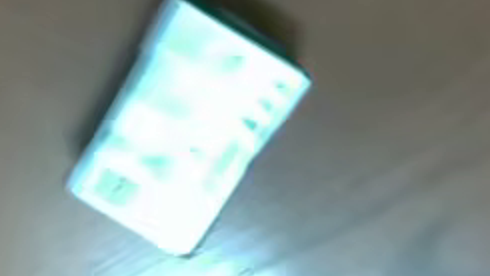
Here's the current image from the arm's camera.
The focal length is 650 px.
- What's the camera's distance to the small green-and-white packet at (191, 125)? (in millimetres) Roughly is fine.
- Around 243 mm.
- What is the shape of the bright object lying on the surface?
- Roughly rectangular
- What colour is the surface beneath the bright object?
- The surface is a brownish grey.
- How long is the small green-and-white packet at (191, 125) in reality? (in millimetres) Roughly is fine.
- About 86 mm.
- What width must the gripper clear to close on the small green-and-white packet at (191, 125)? (in millimetres) Roughly is fine.
- Looks like 56 mm.
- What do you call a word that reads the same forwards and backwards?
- A word that reads the same both ways is called a palindrome.
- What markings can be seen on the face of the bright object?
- It has faint, blurry pale green patches.
